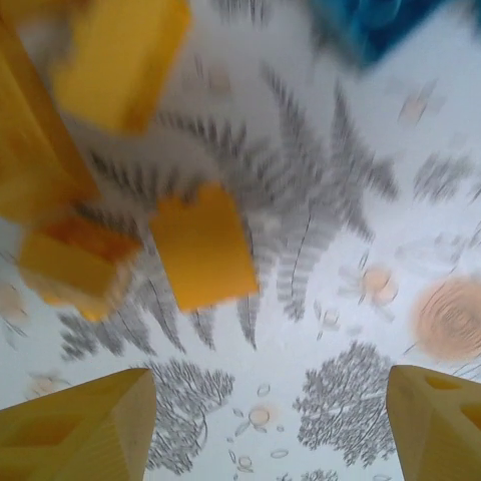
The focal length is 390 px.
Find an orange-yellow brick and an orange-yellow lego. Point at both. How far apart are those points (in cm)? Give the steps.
Orange-yellow brick: pixel (3, 129), depth ≈ 12.8 cm
Orange-yellow lego: pixel (110, 84), depth ≈ 11.4 cm
Offset in the image plane ≈ 4.2 cm
Depth offset = 12.8 - 11.4 = 1.4 cm
Straight-line distance = sqrt(offset in the image plane^2 + depth offset^2) = sqrt(4.2^2 + 1.4^2) = 4.4 cm
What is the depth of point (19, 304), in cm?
16.4
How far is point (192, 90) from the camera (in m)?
0.145
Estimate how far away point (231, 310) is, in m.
0.165
